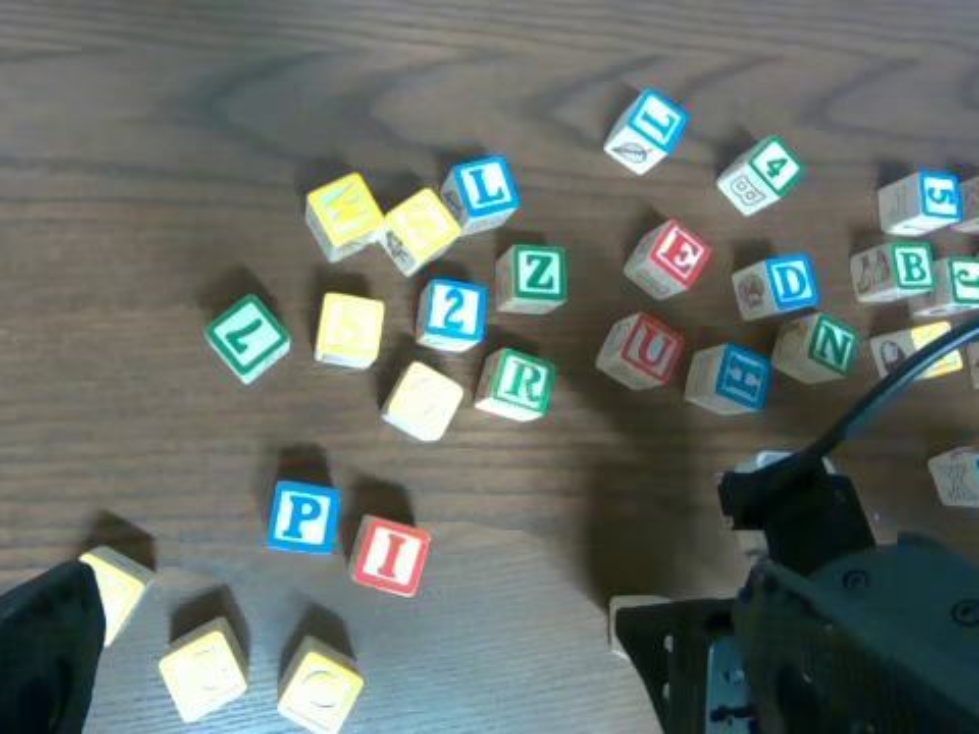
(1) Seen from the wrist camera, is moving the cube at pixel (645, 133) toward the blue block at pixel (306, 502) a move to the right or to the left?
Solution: left
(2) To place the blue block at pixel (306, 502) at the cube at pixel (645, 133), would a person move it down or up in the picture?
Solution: up
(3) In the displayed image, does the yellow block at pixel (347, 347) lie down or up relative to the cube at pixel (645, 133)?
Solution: down
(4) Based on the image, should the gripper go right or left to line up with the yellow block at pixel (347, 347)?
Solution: left
